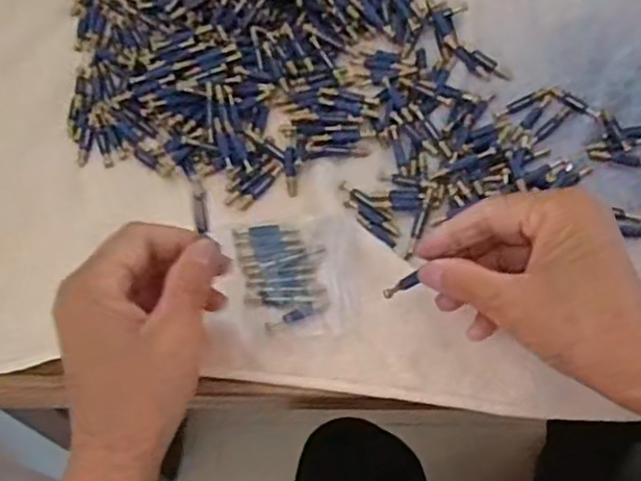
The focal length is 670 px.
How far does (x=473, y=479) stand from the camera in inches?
38.75

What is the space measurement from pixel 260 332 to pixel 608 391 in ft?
0.603

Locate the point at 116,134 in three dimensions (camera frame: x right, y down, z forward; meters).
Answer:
(-0.131, -0.066, 0.453)

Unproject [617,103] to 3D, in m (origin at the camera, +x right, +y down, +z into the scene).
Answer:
(0.191, -0.086, 0.435)

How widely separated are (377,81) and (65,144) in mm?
206

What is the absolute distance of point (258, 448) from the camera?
3.915 feet

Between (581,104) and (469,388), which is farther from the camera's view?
(581,104)

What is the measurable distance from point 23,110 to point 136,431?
0.281m

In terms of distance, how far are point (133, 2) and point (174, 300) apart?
289 mm

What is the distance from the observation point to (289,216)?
0.409 metres

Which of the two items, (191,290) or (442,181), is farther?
(442,181)

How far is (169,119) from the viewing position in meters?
0.449

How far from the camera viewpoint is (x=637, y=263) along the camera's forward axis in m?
0.371

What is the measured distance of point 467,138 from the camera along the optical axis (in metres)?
0.419

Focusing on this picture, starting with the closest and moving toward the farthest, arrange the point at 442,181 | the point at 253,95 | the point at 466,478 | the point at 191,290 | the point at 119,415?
the point at 119,415, the point at 191,290, the point at 442,181, the point at 253,95, the point at 466,478

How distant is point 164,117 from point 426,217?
18.2 centimetres

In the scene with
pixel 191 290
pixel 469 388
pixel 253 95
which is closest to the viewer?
pixel 191 290

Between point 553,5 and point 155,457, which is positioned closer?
point 155,457

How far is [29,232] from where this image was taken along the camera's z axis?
16.47 inches

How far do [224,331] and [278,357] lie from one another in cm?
3.5

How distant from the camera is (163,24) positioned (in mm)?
491

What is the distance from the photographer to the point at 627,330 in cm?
26.8

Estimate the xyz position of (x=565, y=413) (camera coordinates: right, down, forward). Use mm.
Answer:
(127, 89, 329)
